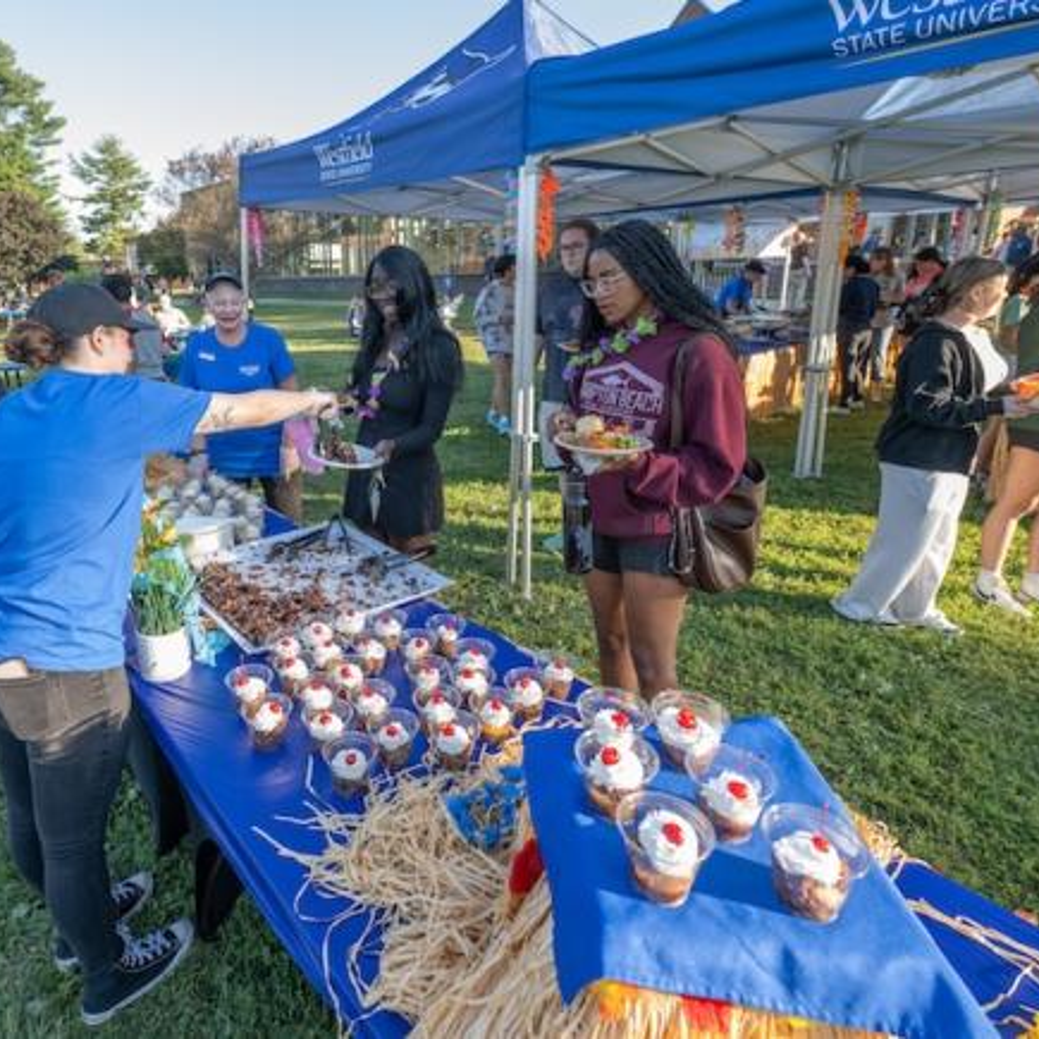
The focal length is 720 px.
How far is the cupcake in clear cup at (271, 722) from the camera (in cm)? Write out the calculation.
Edge pixels: (270, 694), (270, 749)
Actual span ≈ 14.1 cm
Apparent span = 749 - 694 = 55 px
Depth = focal length * actual span / apparent span = 720 * 14.1 / 55 = 184.6 cm
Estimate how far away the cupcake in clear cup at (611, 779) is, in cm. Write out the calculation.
Edge pixels: (611, 735), (611, 816)
Actual span ≈ 12.5 cm
Apparent span = 816 - 735 = 81 px
Depth = focal length * actual span / apparent span = 720 * 12.5 / 81 = 111.1 cm
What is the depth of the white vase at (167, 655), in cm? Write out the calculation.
Edge pixels: (164, 633), (164, 683)
Actual span ≈ 14.7 cm
Apparent span = 683 - 633 = 50 px
Depth = focal length * actual span / apparent span = 720 * 14.7 / 50 = 211.7 cm
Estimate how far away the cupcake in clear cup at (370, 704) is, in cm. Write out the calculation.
Edge pixels: (370, 678), (370, 730)
Actual span ≈ 13.9 cm
Apparent span = 730 - 678 = 52 px
Depth = focal length * actual span / apparent span = 720 * 13.9 / 52 = 192.5 cm
